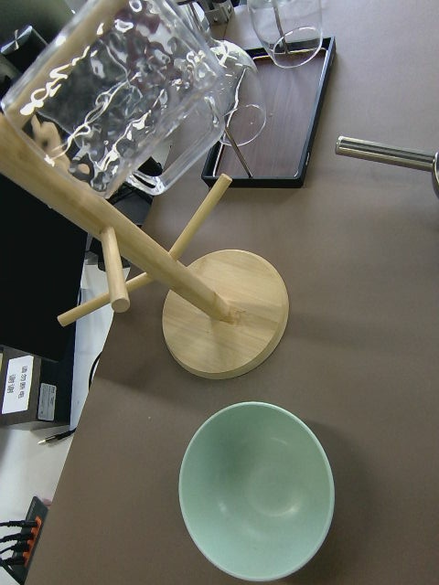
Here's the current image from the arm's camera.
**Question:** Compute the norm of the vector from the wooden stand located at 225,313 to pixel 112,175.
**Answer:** 24.1 cm

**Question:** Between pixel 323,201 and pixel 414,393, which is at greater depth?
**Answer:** pixel 323,201

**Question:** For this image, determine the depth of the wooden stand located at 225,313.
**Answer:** 45.3 cm

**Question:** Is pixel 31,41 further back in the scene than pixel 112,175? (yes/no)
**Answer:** yes

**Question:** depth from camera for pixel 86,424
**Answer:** 50.1 cm

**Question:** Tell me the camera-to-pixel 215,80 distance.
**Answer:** 22.6 cm

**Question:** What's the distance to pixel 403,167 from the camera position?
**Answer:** 45.3 cm

